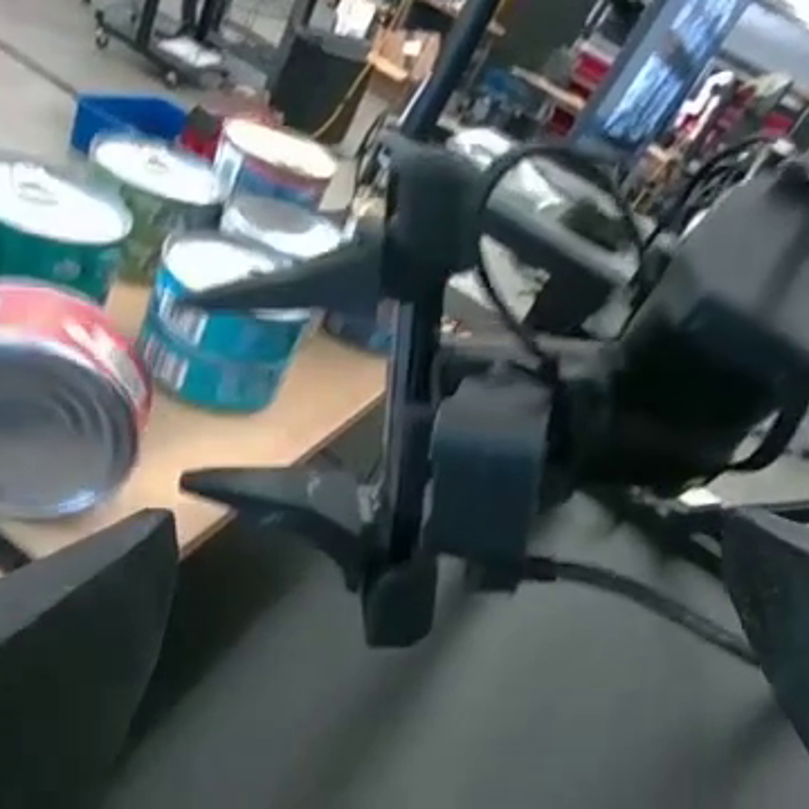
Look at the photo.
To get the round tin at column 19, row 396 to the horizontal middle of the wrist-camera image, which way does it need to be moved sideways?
right
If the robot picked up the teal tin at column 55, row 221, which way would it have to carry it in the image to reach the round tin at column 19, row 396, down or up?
down
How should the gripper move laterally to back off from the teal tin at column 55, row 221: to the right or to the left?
right
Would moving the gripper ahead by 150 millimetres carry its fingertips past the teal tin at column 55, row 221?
no
